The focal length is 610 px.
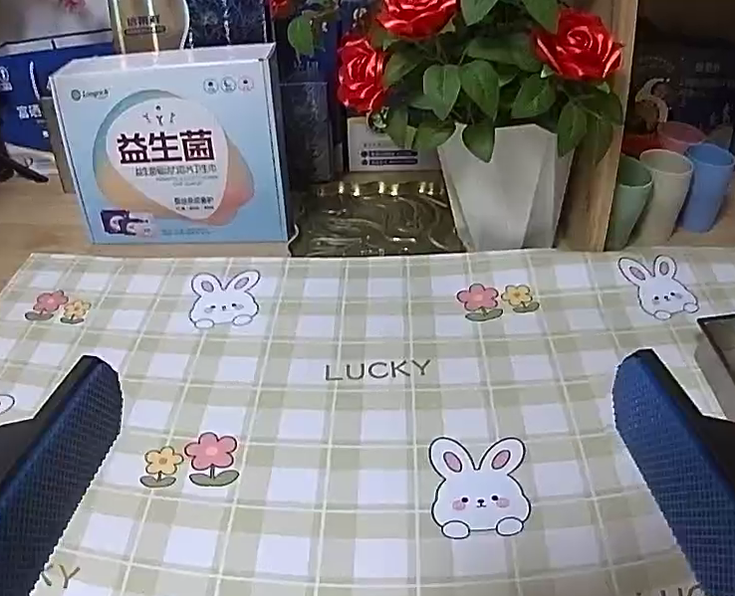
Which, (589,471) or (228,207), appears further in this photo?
(228,207)

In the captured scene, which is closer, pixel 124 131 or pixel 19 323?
pixel 19 323

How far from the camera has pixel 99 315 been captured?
599mm

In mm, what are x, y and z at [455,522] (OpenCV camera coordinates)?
(62, 162, 415)

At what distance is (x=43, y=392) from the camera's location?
1.669 feet

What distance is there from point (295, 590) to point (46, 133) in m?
0.823

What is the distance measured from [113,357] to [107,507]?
173 millimetres

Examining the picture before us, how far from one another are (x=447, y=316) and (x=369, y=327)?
0.250 feet

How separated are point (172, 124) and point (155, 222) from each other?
0.453 feet

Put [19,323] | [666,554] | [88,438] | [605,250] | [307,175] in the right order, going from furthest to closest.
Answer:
[307,175] > [605,250] > [19,323] > [666,554] > [88,438]

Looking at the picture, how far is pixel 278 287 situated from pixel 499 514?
33.6 cm

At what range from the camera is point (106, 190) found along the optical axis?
71.0 centimetres

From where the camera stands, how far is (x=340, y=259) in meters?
0.677

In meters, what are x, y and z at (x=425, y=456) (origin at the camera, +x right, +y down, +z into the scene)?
(0.045, 0.124, 0.465)

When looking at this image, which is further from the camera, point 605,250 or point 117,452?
point 605,250

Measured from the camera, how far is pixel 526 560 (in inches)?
15.18

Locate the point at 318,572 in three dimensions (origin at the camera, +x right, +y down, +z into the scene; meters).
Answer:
(-0.032, 0.188, 0.387)

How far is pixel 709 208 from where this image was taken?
0.707m

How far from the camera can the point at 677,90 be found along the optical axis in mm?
808

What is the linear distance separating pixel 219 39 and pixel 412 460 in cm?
55.2

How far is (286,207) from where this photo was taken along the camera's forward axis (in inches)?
28.81

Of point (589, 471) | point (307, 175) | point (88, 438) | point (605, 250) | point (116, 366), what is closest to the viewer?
point (88, 438)

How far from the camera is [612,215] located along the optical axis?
2.179 ft
